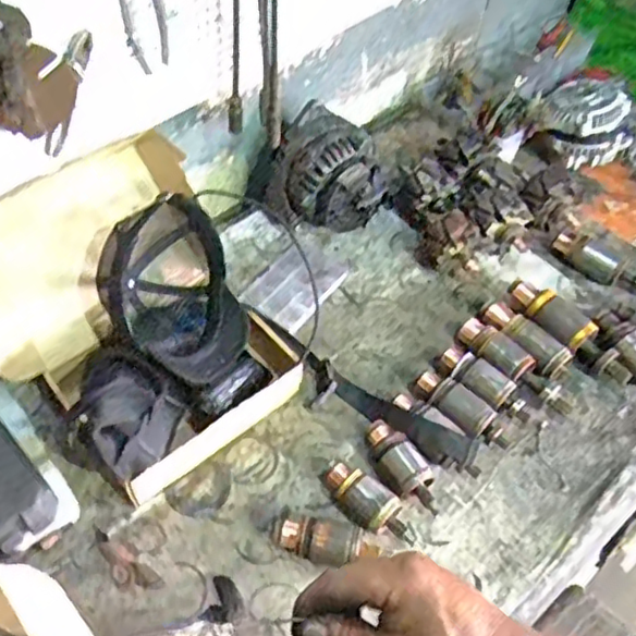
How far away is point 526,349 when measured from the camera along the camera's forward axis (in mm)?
1005

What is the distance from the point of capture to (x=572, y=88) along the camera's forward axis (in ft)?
4.439

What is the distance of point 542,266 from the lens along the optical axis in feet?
3.745

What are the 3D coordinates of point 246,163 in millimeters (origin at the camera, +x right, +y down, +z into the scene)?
(-113, -244, 1138)

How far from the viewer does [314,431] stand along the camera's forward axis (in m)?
0.943

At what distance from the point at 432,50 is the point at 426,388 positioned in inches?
28.88

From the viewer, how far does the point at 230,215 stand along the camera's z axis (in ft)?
3.756

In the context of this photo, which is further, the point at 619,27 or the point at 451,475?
the point at 619,27

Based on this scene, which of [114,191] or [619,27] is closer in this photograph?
[114,191]

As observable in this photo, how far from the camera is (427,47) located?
1.375 metres

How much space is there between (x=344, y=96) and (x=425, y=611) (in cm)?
103.6

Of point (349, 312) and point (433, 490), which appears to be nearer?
point (433, 490)

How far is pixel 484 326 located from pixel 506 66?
0.715 meters

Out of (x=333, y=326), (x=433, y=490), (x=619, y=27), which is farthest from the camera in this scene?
(x=619, y=27)

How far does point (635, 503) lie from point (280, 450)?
0.463m

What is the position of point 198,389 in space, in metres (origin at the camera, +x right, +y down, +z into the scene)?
(-0.148, 0.089, 0.881)

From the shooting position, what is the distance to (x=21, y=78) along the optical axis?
0.703 m

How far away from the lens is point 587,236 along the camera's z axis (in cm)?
116.7

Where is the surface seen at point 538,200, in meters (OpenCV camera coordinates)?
(0.349, -0.185, 1.155)

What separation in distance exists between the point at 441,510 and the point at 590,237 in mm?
544

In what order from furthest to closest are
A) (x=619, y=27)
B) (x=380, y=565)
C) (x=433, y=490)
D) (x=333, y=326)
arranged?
(x=619, y=27), (x=333, y=326), (x=433, y=490), (x=380, y=565)

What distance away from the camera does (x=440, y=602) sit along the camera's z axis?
39.5cm

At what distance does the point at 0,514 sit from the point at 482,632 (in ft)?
1.911
